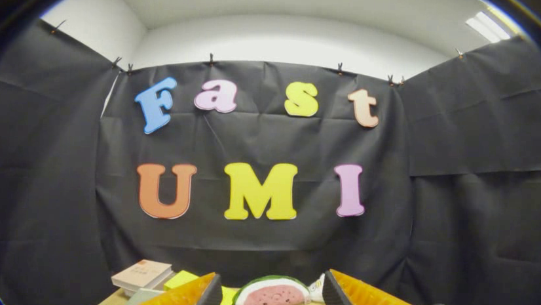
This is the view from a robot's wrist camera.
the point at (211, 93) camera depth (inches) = 42.7
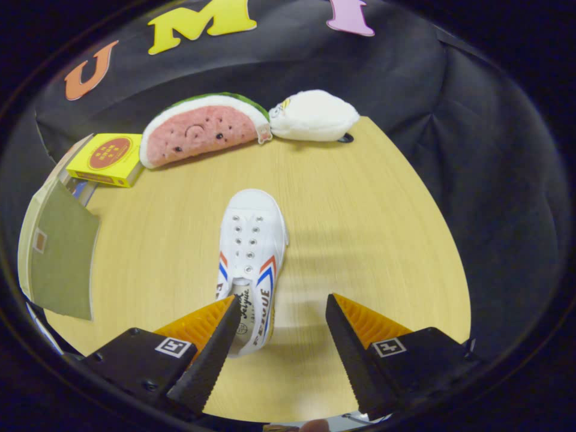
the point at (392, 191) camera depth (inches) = 12.7
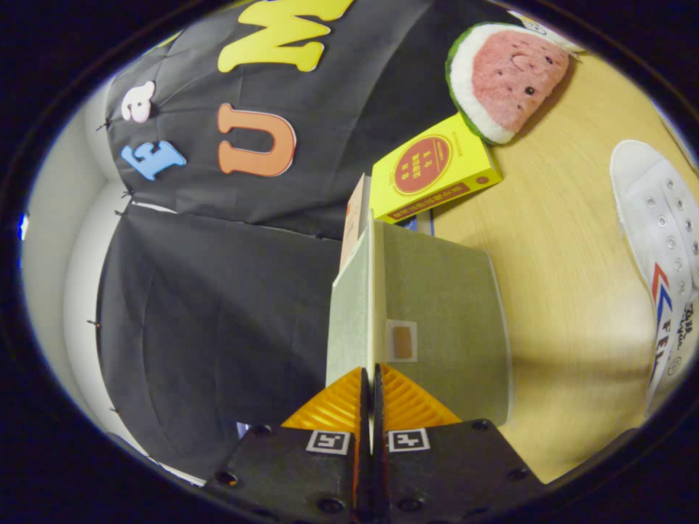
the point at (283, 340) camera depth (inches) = 34.2
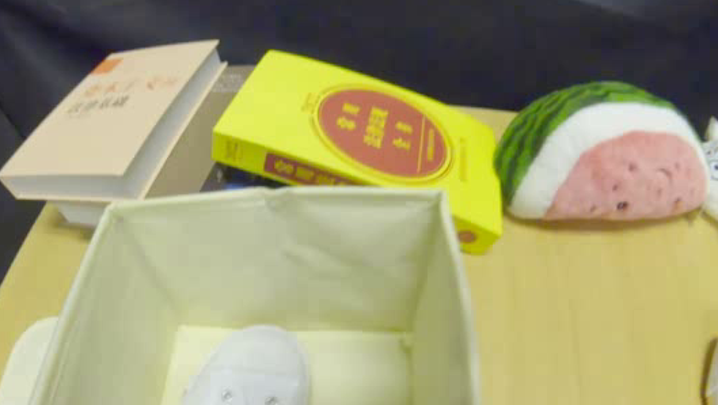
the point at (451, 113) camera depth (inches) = 18.1
